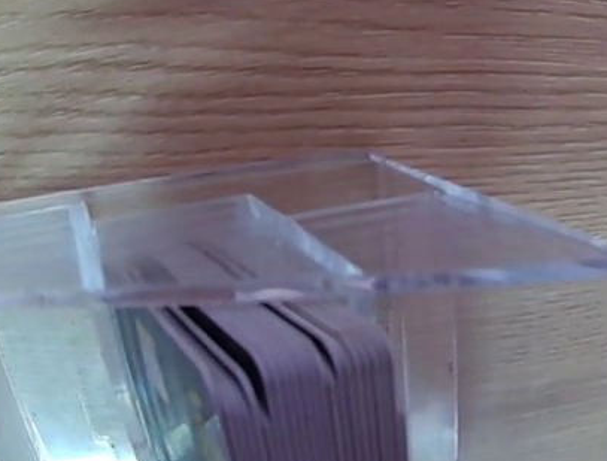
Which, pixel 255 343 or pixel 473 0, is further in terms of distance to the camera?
pixel 473 0

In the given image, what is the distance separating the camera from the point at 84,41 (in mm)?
115

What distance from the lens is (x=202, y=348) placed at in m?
0.077

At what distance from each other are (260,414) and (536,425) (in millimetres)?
102

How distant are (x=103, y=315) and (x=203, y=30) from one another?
0.062m

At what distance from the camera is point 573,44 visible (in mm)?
118

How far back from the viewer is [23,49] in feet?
0.375

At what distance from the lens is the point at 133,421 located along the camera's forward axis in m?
0.136

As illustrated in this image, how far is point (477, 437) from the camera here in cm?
14.4

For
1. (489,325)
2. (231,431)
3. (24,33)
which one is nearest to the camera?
(231,431)

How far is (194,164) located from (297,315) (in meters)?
0.055

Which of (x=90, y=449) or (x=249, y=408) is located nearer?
(x=249, y=408)

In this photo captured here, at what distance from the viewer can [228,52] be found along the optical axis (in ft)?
0.383

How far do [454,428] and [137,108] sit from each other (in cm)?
10.2

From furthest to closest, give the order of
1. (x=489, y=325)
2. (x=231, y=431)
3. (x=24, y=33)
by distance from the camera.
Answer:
1. (x=489, y=325)
2. (x=24, y=33)
3. (x=231, y=431)

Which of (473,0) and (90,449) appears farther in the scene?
(90,449)

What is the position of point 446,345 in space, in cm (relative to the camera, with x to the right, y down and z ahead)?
(3.2, 2.6, 13.6)

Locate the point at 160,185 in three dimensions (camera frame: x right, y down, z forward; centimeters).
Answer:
(-2.9, -0.9, 12.4)

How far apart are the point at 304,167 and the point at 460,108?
0.033 meters

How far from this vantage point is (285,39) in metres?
0.116

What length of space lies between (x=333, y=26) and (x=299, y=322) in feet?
0.210

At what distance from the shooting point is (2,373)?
13.4 cm

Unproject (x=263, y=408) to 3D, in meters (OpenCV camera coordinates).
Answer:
(-0.005, 0.020, 0.070)
